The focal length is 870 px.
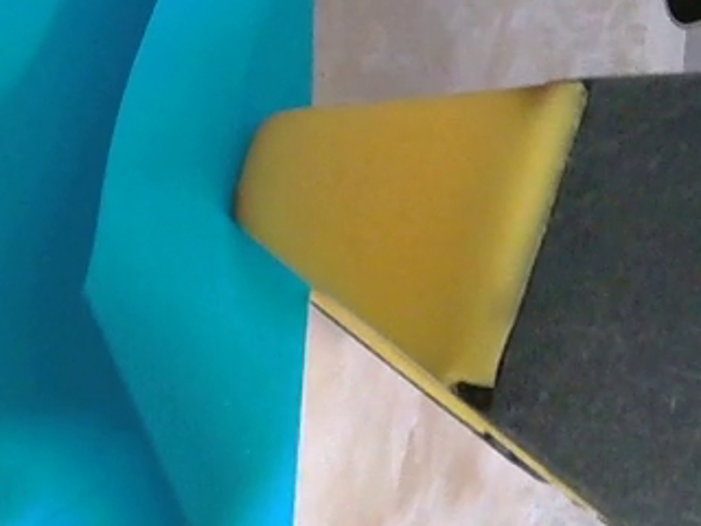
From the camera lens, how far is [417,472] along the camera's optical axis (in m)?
0.220

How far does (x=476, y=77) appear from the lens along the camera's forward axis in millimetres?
227

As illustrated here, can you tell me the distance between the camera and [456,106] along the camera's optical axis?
94 millimetres

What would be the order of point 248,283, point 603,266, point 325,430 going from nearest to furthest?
point 603,266, point 248,283, point 325,430

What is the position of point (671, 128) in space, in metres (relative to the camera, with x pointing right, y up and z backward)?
(0.032, 0.014, -0.091)

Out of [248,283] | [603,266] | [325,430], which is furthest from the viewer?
[325,430]

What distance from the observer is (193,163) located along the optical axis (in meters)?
0.111

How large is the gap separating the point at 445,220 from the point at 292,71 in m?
0.043

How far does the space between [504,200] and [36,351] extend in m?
0.057

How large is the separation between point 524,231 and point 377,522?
12.9 centimetres

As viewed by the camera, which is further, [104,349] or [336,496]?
[336,496]

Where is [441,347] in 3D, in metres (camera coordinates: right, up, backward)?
(0.009, -0.009, -0.091)

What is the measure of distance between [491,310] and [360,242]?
17 millimetres

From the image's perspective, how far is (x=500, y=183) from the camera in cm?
9.0

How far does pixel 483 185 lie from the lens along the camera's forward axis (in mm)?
91

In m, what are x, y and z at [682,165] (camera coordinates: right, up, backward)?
(0.034, 0.010, -0.091)

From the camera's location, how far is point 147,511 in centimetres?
11.5

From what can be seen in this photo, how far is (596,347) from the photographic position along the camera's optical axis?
0.301 feet

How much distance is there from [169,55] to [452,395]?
5.4cm

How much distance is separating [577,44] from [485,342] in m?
0.244

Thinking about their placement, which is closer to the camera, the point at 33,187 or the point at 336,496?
the point at 33,187

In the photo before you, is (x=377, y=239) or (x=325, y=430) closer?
(x=377, y=239)

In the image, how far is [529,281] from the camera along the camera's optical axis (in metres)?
0.091
